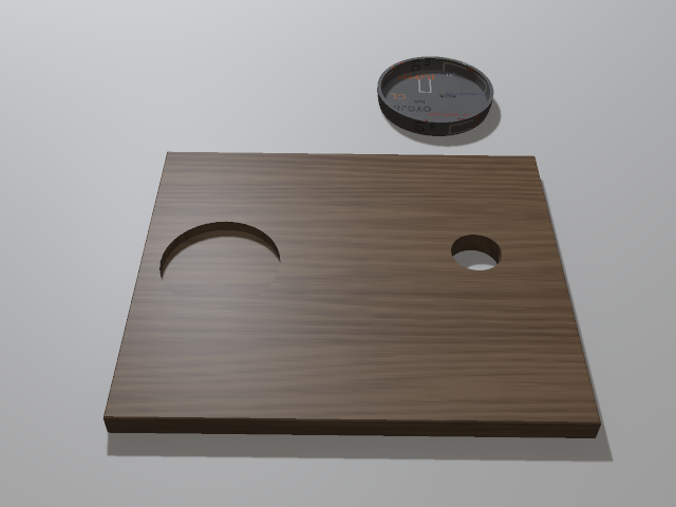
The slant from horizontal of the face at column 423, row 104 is 0°.
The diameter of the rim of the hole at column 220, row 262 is 1.9 inches.
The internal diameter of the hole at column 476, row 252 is 0.8 inches.
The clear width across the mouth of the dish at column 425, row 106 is 2.2 inches.
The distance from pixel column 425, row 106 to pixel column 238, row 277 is 5.9 inches.
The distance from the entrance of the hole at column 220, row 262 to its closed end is 0.2 inches.
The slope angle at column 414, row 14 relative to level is 0°.
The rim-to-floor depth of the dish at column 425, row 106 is 0.3 inches.
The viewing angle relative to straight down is 45°.
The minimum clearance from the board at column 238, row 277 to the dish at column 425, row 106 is 1.0 inches.
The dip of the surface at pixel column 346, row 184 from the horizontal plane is 0°.
